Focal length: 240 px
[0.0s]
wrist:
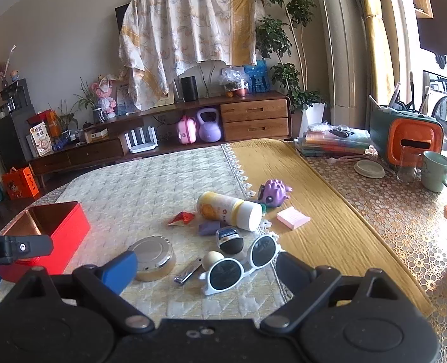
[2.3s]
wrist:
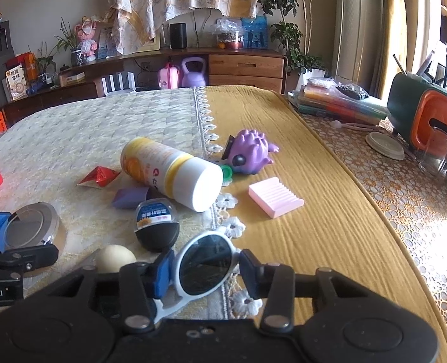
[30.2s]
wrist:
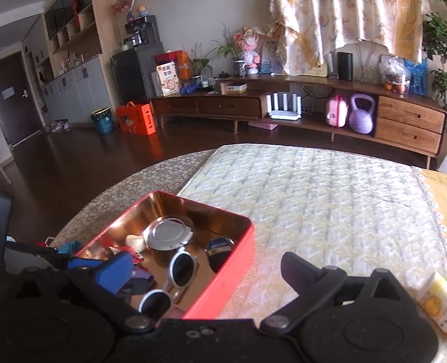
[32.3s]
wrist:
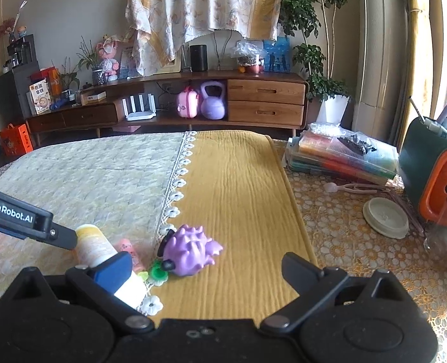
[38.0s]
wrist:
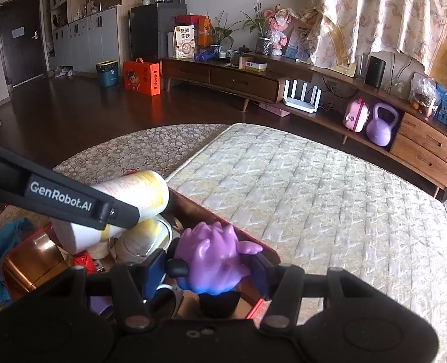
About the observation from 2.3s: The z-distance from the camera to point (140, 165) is 22 cm.
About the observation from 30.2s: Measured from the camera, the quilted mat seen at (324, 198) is 41 cm away.
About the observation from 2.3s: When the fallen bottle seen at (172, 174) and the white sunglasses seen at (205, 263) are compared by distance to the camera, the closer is the white sunglasses.
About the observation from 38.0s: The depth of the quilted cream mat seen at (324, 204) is 32 cm.
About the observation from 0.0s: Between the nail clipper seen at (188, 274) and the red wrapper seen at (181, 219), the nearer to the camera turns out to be the nail clipper.
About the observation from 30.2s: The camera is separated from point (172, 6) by 184 cm.
